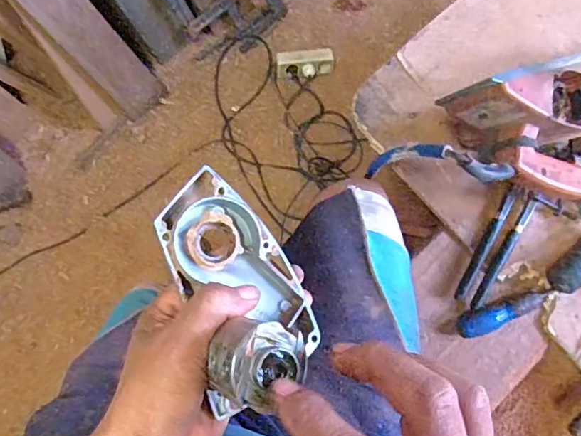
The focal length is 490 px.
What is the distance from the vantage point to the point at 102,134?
1275mm

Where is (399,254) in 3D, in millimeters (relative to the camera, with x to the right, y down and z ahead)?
(123, 42, 550)

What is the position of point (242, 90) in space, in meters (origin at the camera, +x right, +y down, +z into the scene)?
(-0.130, -0.346, 1.345)

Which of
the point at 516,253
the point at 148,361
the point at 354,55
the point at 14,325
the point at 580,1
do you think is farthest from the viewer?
the point at 354,55

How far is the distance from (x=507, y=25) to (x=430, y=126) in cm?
17.9

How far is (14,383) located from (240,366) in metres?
1.219

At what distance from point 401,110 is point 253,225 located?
1.194 feet

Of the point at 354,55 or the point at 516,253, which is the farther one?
the point at 354,55

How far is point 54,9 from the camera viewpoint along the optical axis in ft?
3.709

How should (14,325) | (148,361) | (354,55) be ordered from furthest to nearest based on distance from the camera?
(354,55) → (14,325) → (148,361)

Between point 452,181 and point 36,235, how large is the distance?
3.537 ft

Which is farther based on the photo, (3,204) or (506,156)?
(3,204)

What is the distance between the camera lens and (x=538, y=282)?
605mm

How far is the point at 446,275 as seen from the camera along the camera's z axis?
1.959ft

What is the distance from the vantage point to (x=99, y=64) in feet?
4.043

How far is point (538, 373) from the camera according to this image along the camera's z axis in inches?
25.37

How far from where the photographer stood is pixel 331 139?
1.321 metres

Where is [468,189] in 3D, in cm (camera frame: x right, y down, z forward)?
(22.0, -3.5, 60.6)

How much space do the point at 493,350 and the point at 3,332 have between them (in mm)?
1167

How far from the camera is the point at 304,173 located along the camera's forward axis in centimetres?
131.7

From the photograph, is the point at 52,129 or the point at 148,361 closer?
the point at 148,361

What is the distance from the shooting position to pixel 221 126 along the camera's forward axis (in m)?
1.332

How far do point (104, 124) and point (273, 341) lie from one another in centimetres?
116.8
